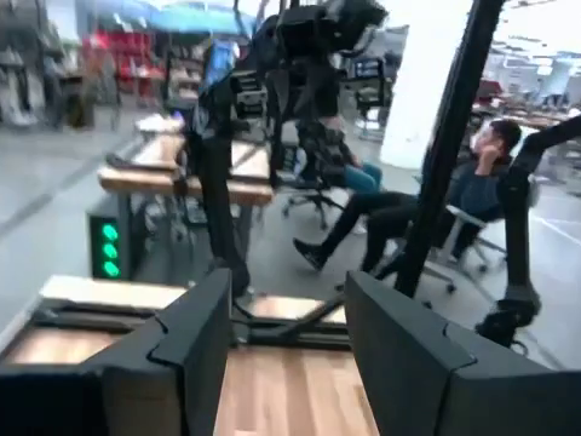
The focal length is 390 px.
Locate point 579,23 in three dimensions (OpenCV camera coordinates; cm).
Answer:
(318.6, -215.5, 460.4)

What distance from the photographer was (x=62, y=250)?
250.9 centimetres

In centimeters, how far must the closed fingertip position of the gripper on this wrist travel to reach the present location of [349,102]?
39.6

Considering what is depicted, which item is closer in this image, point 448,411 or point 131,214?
point 448,411

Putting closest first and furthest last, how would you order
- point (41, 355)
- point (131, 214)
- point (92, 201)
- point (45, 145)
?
point (41, 355) → point (131, 214) → point (92, 201) → point (45, 145)

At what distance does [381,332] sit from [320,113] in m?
0.433

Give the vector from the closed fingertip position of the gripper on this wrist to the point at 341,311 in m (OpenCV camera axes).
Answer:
(0.114, 0.195, 0.797)

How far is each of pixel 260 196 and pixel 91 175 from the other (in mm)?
3008

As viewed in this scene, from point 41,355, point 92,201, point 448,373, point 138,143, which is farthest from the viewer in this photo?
point 92,201

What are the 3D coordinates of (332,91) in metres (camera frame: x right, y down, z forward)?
(0.048, -0.150, 0.472)

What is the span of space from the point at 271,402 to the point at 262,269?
2063 mm

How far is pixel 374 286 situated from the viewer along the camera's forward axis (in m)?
0.096

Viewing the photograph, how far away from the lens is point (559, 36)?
184.42 inches

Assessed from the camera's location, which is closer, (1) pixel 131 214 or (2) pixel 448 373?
(2) pixel 448 373

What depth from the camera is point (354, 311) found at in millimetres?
98

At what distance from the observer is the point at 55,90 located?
478.3 cm

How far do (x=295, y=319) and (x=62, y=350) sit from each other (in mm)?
455

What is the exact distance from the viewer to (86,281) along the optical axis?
2.862 ft

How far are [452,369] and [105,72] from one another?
237.47 inches

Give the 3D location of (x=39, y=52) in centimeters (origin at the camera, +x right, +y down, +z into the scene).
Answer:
(-309.2, -203.7, 456.8)

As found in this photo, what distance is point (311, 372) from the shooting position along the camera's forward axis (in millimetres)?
751

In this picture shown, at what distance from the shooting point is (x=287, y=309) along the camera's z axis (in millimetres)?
899

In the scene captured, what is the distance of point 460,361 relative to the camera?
63 mm

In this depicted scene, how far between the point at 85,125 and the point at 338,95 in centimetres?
556.7

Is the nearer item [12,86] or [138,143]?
[138,143]

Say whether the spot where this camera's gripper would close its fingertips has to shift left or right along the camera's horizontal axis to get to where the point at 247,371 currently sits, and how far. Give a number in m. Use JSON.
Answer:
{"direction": "left", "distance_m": 0.082}

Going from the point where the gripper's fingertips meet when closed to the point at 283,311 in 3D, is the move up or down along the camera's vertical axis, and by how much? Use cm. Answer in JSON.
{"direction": "down", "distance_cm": 19.2}
